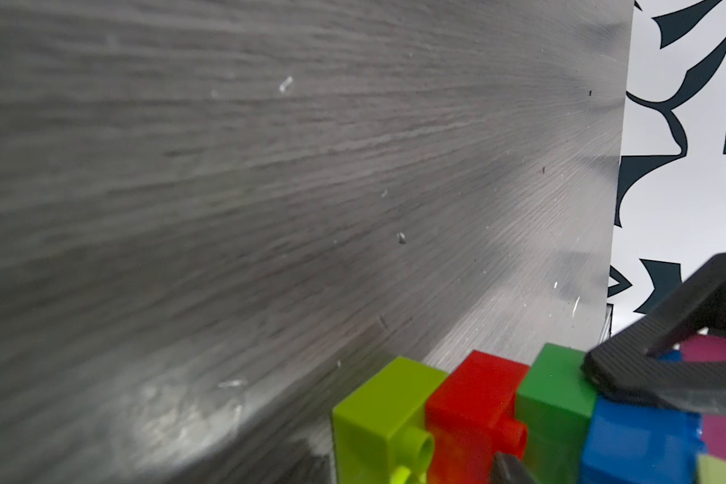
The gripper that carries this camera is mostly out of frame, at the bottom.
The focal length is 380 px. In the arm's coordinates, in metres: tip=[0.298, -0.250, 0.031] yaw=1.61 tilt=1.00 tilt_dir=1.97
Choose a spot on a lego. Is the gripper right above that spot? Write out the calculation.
Lego: at (475, 402)
Going straight down, the gripper lands at: (401, 478)
Offset right in the picture ≈ 0.014 m
Offset up in the picture ≈ 0.017 m
Picture right, in the arm's axes = (cos(yaw), sin(yaw)) = (cos(1.61), sin(1.61)) = (-0.039, 0.999)
Picture up, in the arm's axes = (-sin(yaw), cos(yaw)) = (-0.999, -0.039)
Move = offset right * picture right + offset up * picture up = 0.014 * (-0.039, 0.999) + 0.017 * (-0.999, -0.039) = (-0.018, 0.013) m
New position = tip + move = (0.298, -0.250) + (-0.018, 0.013) = (0.280, -0.237) m
Distance to move = sqrt((-0.018)^2 + 0.013^2) = 0.022 m
Lined up (within 0.02 m)? 0.022 >= 0.02, so no
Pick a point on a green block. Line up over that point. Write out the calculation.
Green block: at (389, 408)
Going straight down, the gripper lands at: (401, 478)
Offset right in the picture ≈ 0.002 m
Offset up in the picture ≈ 0.016 m
Picture right, in the arm's axes = (cos(yaw), sin(yaw)) = (cos(1.61), sin(1.61)) = (-0.039, 0.999)
Picture up, in the arm's axes = (-sin(yaw), cos(yaw)) = (-0.999, -0.039)
Move = offset right * picture right + offset up * picture up = 0.002 * (-0.039, 0.999) + 0.016 * (-0.999, -0.039) = (-0.016, 0.001) m
New position = tip + move = (0.298, -0.250) + (-0.016, 0.001) = (0.282, -0.249) m
Distance to move = sqrt((-0.016)^2 + 0.001^2) = 0.016 m
Lined up already (within 0.02 m)? 0.016 < 0.02, so yes
